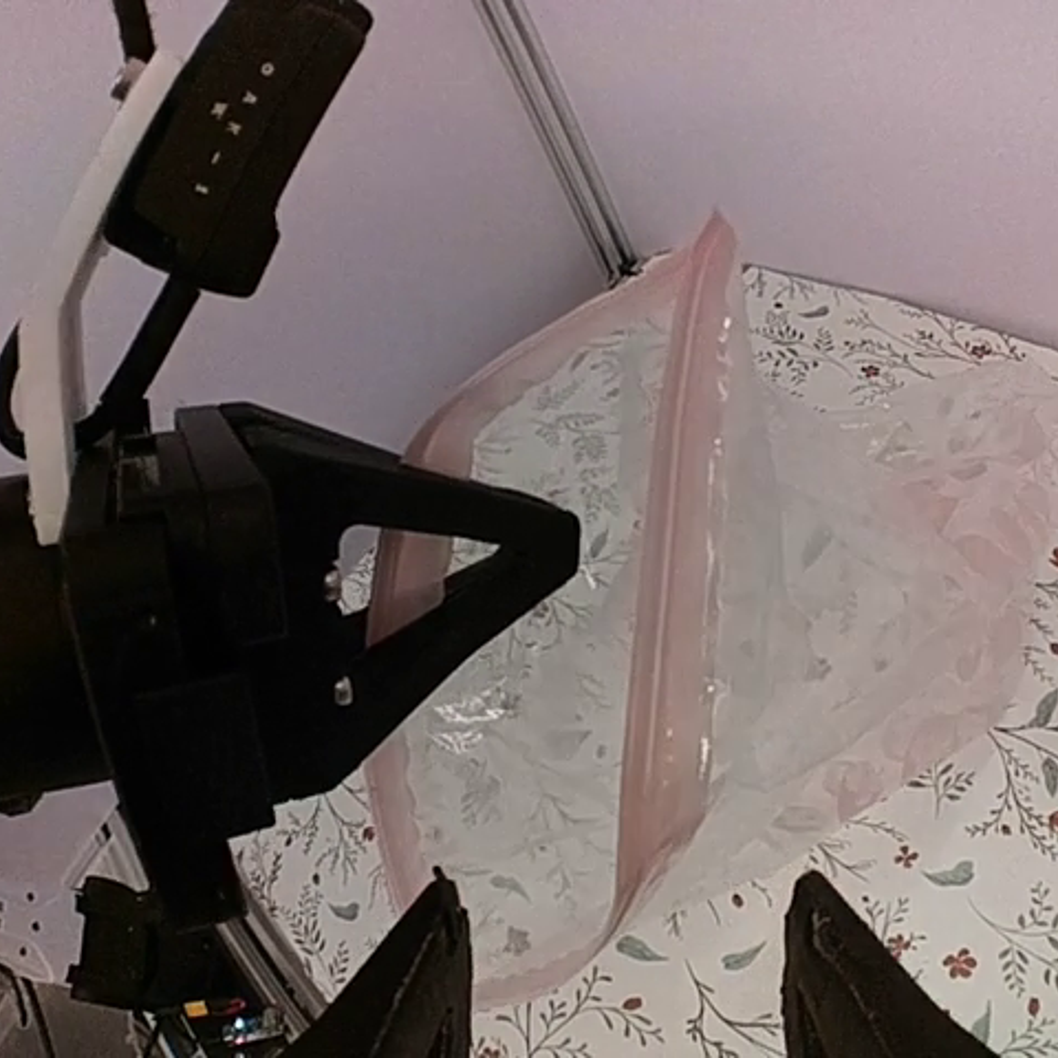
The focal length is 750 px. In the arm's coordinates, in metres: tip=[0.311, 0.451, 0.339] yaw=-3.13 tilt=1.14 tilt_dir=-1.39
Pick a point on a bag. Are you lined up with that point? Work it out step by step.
Bag: at (878, 538)
Going straight down, the gripper lands at: (839, 985)
Gap right in the picture ~ 0.067 m
Gap up in the picture ~ 0.268 m
Picture right, in the arm's axes = (cos(yaw), sin(yaw)) = (cos(-3.13), sin(-3.13)) = (-1.000, -0.012)
Picture up, in the arm's axes = (-sin(yaw), cos(yaw)) = (0.012, -1.000)
Move = gap right * picture right + gap up * picture up = 0.067 * (-1.000, -0.012) + 0.268 * (0.012, -1.000) = (-0.064, -0.269) m
Target = tip + move = (0.311, 0.451) + (-0.064, -0.269) = (0.247, 0.182) m
Distance to move = sqrt((-0.064)**2 + (-0.269)**2) = 0.277 m
Lined up (within 0.02 m)? 0.277 >= 0.02, so no
